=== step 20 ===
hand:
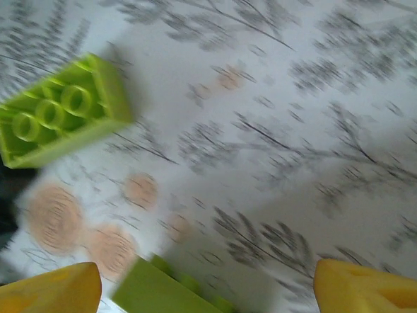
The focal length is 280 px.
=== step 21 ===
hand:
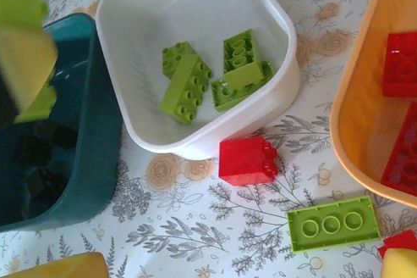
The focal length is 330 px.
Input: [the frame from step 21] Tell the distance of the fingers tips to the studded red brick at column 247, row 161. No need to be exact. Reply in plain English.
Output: Distance from the claw tips to the studded red brick at column 247, row 161 is estimated at 176 millimetres.
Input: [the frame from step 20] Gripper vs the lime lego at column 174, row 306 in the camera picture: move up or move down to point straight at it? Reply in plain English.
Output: From the wrist cam's viewpoint, getting the tool on the lime lego at column 174, row 306 means going down.
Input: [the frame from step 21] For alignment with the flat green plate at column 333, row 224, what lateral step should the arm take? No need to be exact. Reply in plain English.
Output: Seen from the wrist camera, the flat green plate at column 333, row 224 is offset from the fingertips by 68 millimetres to the right.
